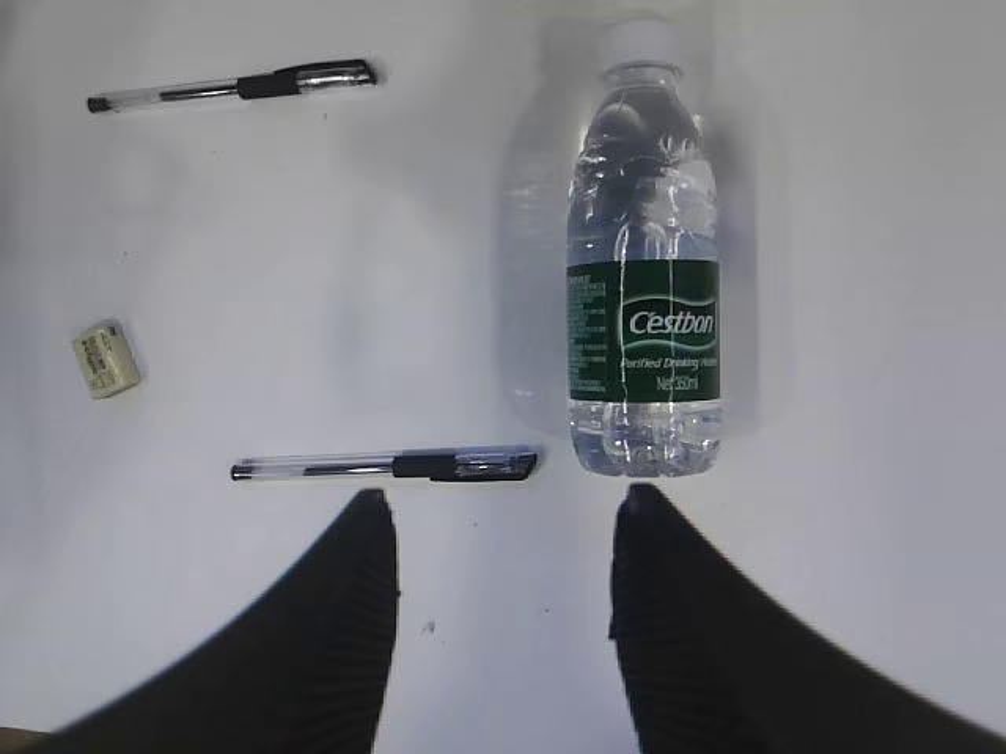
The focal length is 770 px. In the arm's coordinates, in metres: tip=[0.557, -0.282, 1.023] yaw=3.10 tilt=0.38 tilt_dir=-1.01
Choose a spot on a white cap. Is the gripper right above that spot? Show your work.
White cap: pixel (645, 40)
Where the gripper would land: (591, 360)
Error right in the image ≈ 0.017 m
Error up in the image ≈ 0.122 m
Image right, in the arm's axes = (cos(yaw), sin(yaw)) = (cos(3.10), sin(3.10)) = (-0.999, 0.042)
Image up, in the arm's axes = (-sin(yaw), cos(yaw)) = (-0.042, -0.999)
Move = error right × image right + error up × image up = 0.017 × (-0.999, 0.042) + 0.122 × (-0.042, -0.999) = (-0.022, -0.121) m
New position = tip + move = (0.557, -0.282) + (-0.022, -0.121) = (0.535, -0.403) m
Length of the move = √((-0.022)² + (-0.121)²) = 0.123 m
Lined up (within 0.02 m)? 0.123 ≥ 0.02, so no
